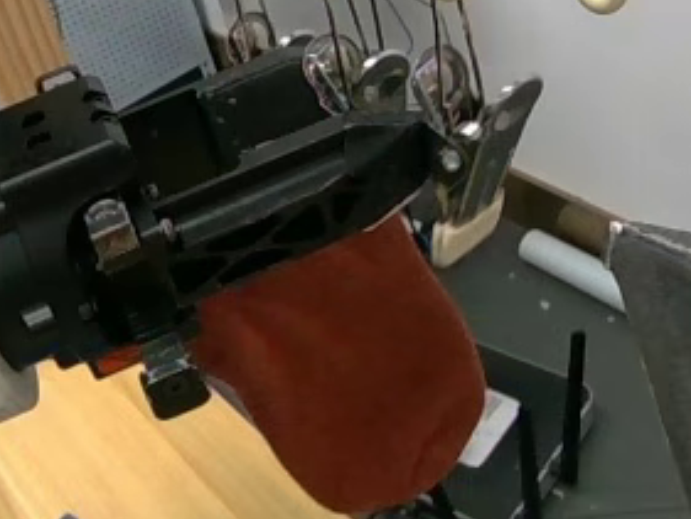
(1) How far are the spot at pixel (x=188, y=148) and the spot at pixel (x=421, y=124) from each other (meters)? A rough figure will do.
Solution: 0.06 m
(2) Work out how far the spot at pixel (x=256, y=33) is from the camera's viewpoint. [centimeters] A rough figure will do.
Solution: 26 cm
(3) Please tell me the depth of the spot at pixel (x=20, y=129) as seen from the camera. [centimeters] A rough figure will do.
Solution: 21 cm
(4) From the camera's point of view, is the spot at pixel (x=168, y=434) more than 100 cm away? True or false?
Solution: false
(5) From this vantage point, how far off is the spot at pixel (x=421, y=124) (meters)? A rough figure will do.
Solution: 0.21 m
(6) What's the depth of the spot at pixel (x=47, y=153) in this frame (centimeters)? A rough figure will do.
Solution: 20 cm
